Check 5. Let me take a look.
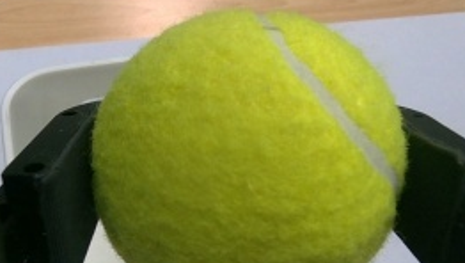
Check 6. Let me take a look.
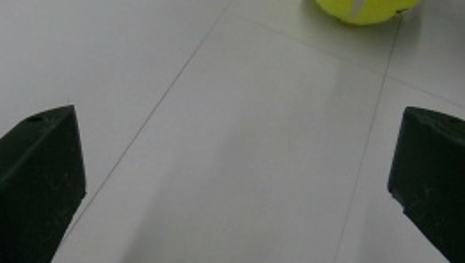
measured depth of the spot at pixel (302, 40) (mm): 214
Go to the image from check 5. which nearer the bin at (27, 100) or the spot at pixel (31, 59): bin at (27, 100)
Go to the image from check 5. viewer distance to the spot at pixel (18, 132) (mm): 151
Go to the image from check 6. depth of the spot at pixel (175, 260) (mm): 133
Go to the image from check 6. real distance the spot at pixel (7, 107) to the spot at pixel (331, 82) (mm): 150
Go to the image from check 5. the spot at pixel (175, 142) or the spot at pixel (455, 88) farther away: spot at pixel (455, 88)
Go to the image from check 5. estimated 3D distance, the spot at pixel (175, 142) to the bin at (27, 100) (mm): 133
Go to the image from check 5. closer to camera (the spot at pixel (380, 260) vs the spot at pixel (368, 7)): spot at pixel (380, 260)
